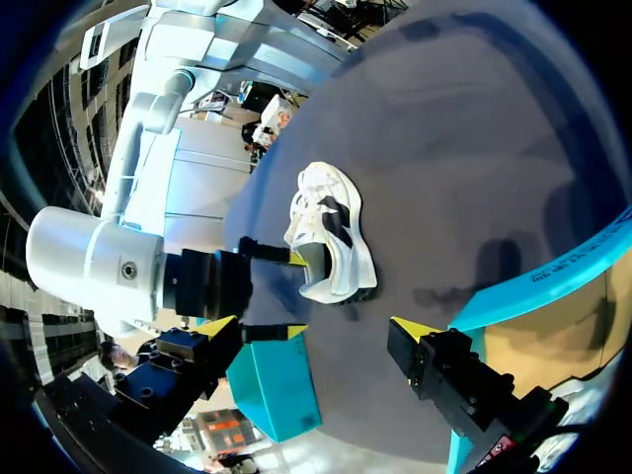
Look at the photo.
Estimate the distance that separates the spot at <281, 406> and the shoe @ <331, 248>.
Roughly 395 mm.

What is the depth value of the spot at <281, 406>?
Roughly 375 mm.

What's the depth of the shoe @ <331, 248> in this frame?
Roughly 317 mm.

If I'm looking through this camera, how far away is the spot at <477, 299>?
Roughly 170 mm.

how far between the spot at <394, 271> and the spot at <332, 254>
Roughly 105 mm.

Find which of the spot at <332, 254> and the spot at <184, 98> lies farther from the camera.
The spot at <184, 98>.

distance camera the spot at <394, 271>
Roughly 316 mm.

